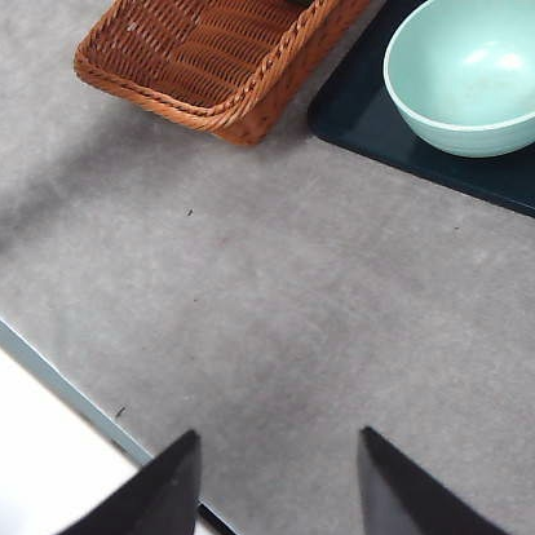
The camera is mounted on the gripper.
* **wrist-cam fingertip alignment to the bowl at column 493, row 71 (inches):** 5.7 right and 3.1 up
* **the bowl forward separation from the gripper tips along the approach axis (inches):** 12.6
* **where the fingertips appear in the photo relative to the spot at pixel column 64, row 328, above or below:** below
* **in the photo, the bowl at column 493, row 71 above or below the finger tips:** above
